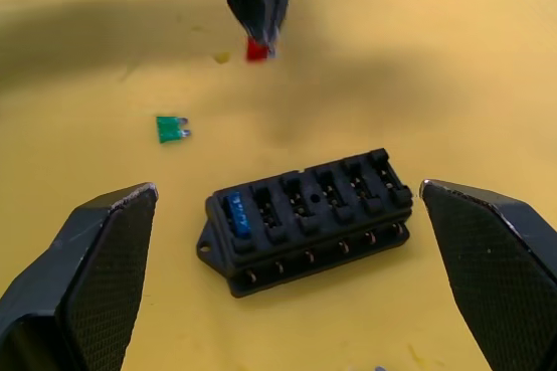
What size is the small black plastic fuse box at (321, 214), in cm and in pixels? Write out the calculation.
Physical span ≈ 10.7 cm
Edge pixels: (198, 254), (406, 187)
Span in pixels = sqrt((406 - 198)^2 + (254 - 187)^2) = 219 px
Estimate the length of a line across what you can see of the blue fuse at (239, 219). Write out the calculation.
Physical span ≈ 2.3 cm
Edge pixels: (233, 192), (244, 238)
Span in pixels = sqrt((244 - 233)^2 + (238 - 192)^2) = 47 px
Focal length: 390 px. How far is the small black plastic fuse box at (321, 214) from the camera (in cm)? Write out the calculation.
Distance = focal length * physical span / span in pixels = 390 * 10.7 / 219 = 19.1 cm
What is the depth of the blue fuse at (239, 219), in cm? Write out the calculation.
Distance = focal length * physical span / span in pixels = 390 * 2.3 / 47 = 19.1 cm
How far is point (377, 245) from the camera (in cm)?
19.4
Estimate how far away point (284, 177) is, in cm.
19.2
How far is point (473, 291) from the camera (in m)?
0.08
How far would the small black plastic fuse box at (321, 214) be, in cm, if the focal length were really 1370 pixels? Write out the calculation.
Distance = focal length * physical span / span in pixels = 1370 * 10.7 / 219 = 66.9 cm
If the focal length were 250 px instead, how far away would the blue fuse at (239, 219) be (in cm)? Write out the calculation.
Distance = focal length * physical span / span in pixels = 250 * 2.3 / 47 = 12.2 cm
